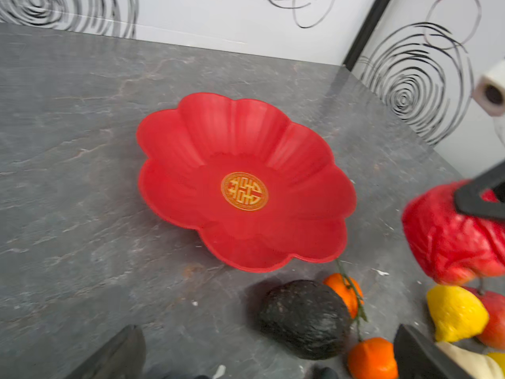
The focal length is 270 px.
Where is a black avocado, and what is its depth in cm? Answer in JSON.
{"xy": [302, 317], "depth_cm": 20.7}
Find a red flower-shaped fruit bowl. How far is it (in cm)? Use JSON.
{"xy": [242, 176], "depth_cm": 35.1}
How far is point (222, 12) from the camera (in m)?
0.57
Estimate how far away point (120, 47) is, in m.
0.45
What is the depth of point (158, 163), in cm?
26.7
